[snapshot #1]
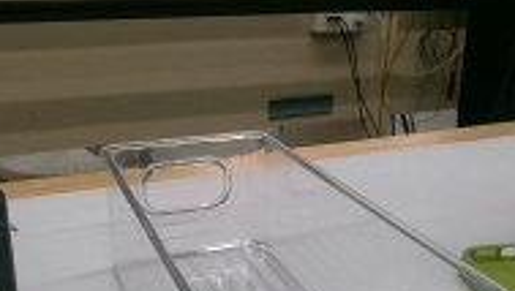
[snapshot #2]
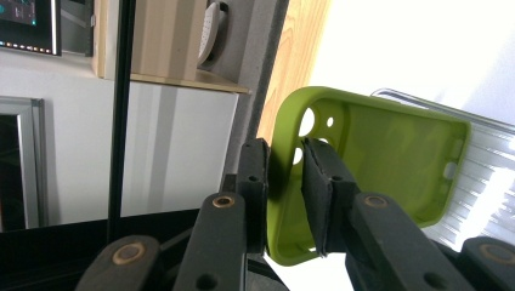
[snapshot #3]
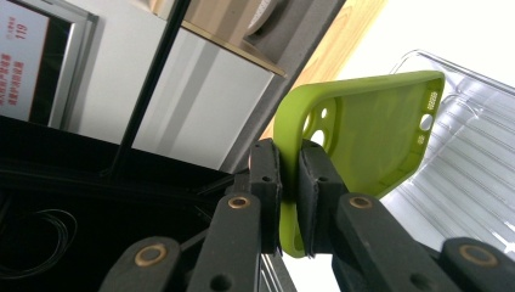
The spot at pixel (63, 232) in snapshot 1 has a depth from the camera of 0.4 m.
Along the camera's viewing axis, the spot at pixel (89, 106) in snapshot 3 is 1.2 m out.
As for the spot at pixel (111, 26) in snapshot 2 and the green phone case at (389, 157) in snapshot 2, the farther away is the spot at pixel (111, 26) in snapshot 2.
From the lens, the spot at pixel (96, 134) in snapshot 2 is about 1.1 m away.
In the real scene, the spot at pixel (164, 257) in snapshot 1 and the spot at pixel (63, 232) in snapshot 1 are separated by 0.2 m, point to point.
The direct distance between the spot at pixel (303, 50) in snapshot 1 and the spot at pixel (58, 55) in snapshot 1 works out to 0.7 m.
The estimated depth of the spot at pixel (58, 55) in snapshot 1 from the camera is 1.4 m.
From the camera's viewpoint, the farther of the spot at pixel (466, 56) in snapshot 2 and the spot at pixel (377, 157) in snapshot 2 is the spot at pixel (466, 56) in snapshot 2.
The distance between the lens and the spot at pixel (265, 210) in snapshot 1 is 0.4 m.
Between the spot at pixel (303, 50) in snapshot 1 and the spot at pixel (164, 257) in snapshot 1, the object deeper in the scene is the spot at pixel (303, 50) in snapshot 1.
